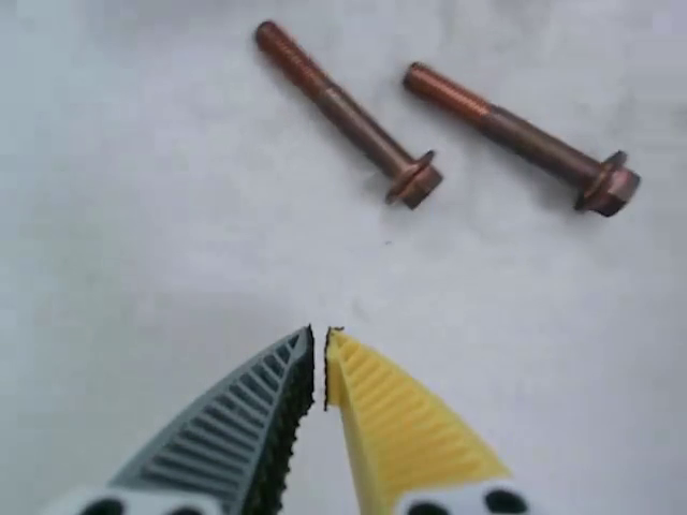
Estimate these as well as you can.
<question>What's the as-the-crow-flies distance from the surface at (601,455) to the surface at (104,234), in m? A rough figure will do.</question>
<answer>0.21</answer>
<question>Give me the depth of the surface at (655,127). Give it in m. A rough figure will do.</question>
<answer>0.16</answer>
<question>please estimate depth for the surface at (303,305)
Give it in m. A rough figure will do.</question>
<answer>0.19</answer>
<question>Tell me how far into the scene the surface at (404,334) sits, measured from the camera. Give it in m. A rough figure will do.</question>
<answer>0.19</answer>
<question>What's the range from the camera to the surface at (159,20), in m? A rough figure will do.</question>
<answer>0.18</answer>
